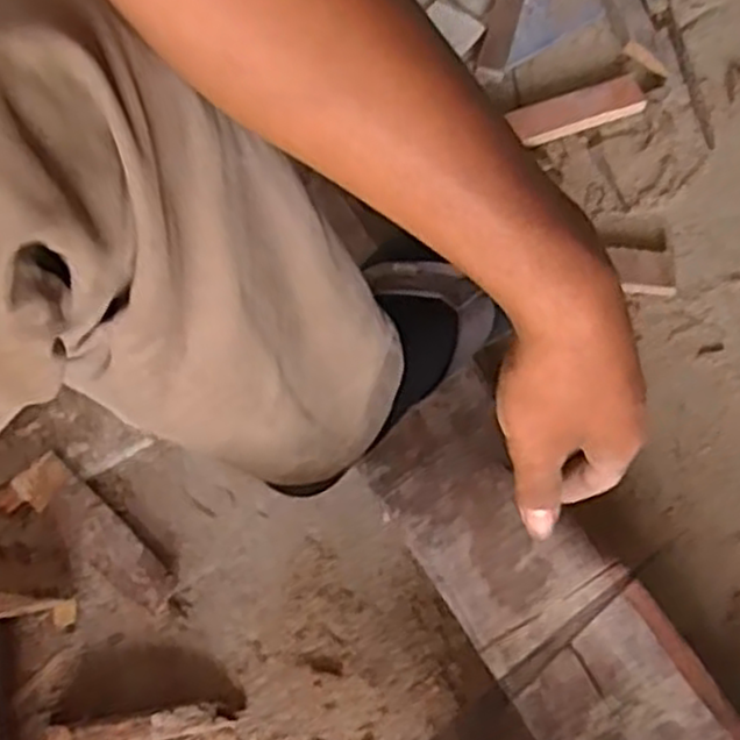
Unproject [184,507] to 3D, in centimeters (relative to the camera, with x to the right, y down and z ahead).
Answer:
(-14.8, 10.9, 72.8)

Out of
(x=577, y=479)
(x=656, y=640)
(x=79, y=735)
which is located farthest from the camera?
(x=79, y=735)

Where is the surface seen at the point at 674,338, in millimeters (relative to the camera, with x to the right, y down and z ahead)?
(271, -29, 775)

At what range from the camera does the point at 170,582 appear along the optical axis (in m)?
0.707

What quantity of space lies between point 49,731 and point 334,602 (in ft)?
0.743

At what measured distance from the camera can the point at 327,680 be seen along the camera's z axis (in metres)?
0.699

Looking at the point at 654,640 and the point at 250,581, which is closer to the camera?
the point at 654,640

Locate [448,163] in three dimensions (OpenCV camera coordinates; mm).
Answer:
(25, -66, 275)

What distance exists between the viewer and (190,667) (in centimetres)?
70.6

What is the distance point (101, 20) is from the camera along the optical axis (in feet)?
0.718

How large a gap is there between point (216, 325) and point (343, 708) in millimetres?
448

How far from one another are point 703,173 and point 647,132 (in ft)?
0.218

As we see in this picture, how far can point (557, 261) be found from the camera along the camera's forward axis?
304mm

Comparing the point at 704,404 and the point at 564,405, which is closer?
the point at 564,405

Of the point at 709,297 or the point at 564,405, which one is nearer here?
the point at 564,405

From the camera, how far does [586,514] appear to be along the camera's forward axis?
0.755 m

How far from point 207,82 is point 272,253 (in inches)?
4.90

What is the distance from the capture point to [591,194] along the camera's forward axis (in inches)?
31.88

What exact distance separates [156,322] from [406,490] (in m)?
0.385

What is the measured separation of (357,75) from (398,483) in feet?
1.452

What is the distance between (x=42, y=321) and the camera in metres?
0.242

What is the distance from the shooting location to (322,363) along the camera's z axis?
45.0cm

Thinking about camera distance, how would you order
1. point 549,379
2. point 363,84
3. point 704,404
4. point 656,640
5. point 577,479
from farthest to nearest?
point 704,404, point 656,640, point 577,479, point 549,379, point 363,84
